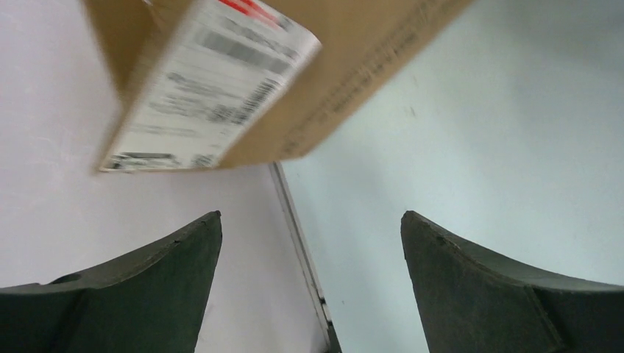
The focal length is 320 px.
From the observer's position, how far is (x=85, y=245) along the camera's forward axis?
0.865 feet

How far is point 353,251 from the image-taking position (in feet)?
1.150

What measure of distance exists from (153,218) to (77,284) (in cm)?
27.4

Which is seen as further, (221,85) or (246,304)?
(246,304)

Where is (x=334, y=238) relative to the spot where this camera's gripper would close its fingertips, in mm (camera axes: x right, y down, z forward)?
(25, 52, 214)

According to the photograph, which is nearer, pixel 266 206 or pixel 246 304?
pixel 246 304

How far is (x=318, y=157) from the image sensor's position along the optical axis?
0.364 meters

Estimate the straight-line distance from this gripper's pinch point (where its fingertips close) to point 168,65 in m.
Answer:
0.102

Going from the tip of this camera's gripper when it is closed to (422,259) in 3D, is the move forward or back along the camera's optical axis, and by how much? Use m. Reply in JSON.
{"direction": "back", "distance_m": 0.030}

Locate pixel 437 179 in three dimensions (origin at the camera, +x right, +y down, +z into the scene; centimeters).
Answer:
(11.4, 0.3, 29.2)

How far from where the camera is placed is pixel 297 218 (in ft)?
1.304

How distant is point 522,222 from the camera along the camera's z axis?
0.842ft

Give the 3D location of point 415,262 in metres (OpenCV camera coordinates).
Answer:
(0.041, 0.035, 0.127)

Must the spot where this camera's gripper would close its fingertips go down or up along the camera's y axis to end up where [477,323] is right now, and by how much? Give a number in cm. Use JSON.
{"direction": "down", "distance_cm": 1.8}

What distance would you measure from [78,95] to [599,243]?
456mm

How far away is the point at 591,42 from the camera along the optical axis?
0.730ft

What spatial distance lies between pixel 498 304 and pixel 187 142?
7.46 inches

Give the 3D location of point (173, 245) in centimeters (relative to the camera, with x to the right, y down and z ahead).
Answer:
(-4.4, 2.2, 9.9)

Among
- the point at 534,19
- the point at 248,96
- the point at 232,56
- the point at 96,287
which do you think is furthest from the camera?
the point at 534,19

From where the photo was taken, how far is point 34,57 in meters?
0.279

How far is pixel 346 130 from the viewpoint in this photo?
0.341m

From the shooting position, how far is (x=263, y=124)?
0.240 meters

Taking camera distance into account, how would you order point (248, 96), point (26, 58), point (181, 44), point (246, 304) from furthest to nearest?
point (246, 304) > point (26, 58) > point (248, 96) > point (181, 44)

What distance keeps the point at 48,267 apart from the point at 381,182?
29.2 centimetres

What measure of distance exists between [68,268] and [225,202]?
6.67 inches

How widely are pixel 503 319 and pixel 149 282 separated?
0.284 feet

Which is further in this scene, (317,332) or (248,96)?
(317,332)
